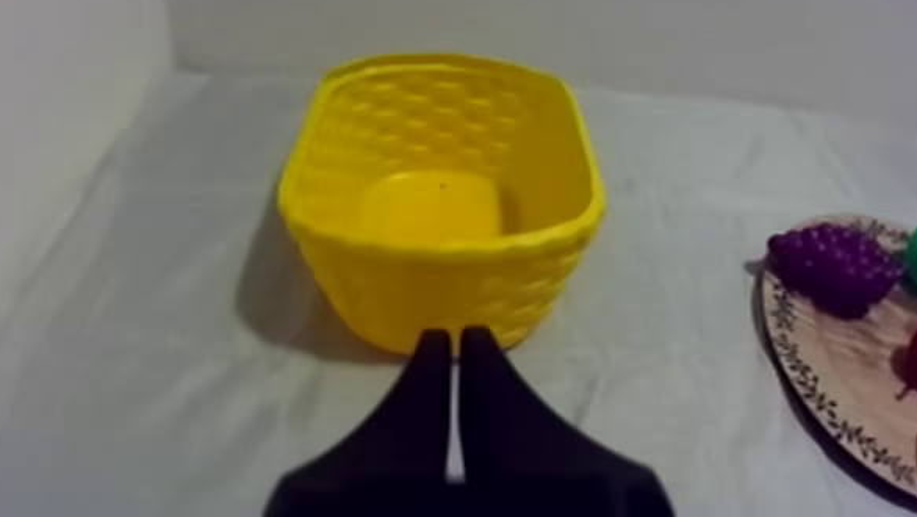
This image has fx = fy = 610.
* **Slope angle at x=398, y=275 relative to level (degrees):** 82 degrees
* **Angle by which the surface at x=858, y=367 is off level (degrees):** 2 degrees
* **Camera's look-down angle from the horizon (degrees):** 43 degrees
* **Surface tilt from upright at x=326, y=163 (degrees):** 8 degrees
